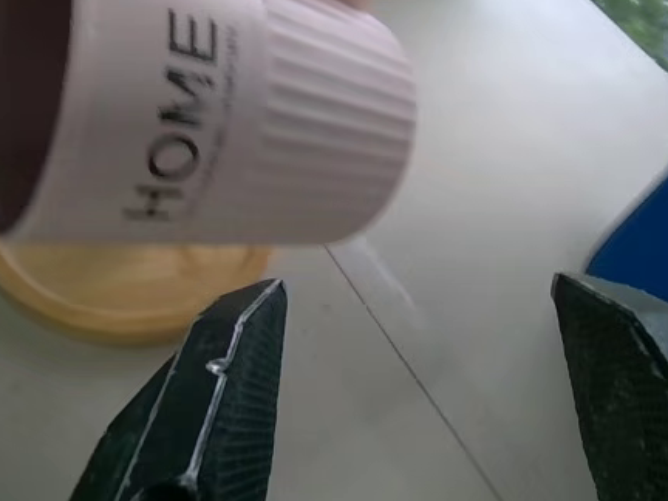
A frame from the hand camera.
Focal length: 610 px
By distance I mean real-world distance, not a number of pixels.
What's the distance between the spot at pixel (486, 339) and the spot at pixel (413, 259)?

About 0.053 m

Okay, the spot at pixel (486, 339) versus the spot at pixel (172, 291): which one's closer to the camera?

The spot at pixel (172, 291)

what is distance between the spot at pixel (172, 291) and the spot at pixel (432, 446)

About 0.124 m

